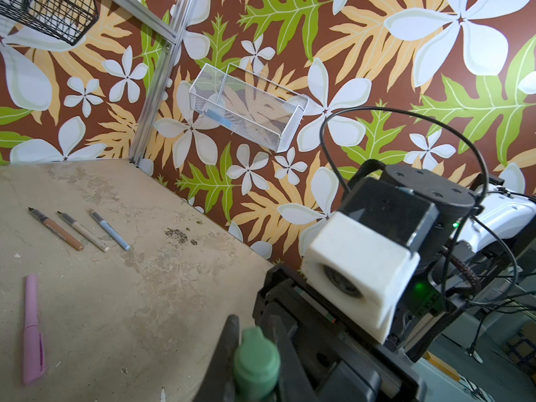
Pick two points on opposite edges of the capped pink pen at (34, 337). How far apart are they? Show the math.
Real size ≈ 13.3 cm
Edges: (34, 274), (34, 380)
Size in the image = 380 - 274 = 106 px
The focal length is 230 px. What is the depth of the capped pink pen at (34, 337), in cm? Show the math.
Depth = focal length * real size / size in the image = 230 * 13.3 / 106 = 28.9 cm
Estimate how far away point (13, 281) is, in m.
0.301
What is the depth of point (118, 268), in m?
0.397
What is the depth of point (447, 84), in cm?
52.1
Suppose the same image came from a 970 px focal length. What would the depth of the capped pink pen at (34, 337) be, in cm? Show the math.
Depth = focal length * real size / size in the image = 970 * 13.3 / 106 = 121.7 cm
